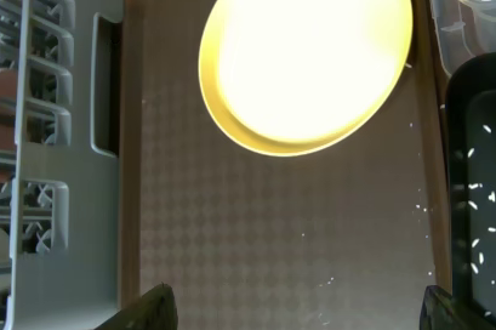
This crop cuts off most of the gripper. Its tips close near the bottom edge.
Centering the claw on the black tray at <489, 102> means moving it 13.0cm to the right and 0.7cm up.
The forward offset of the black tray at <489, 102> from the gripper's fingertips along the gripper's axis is 18.8cm.
